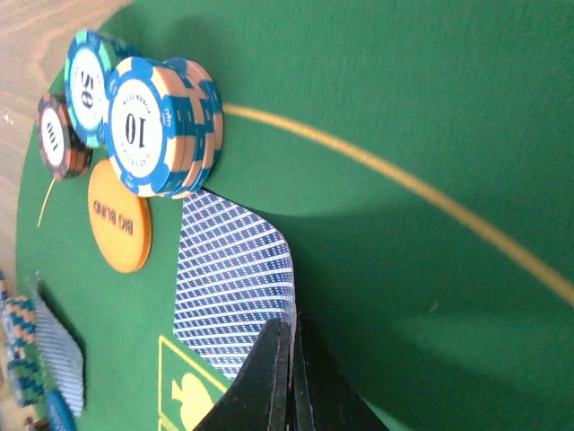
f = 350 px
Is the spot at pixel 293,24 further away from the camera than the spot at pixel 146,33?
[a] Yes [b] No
[b]

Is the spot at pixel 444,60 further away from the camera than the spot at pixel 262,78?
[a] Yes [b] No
[b]

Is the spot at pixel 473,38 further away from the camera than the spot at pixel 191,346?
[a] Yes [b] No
[b]

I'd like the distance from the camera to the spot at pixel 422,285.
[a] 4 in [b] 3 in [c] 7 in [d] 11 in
[b]

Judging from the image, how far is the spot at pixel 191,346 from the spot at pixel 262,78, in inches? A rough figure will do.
4 in

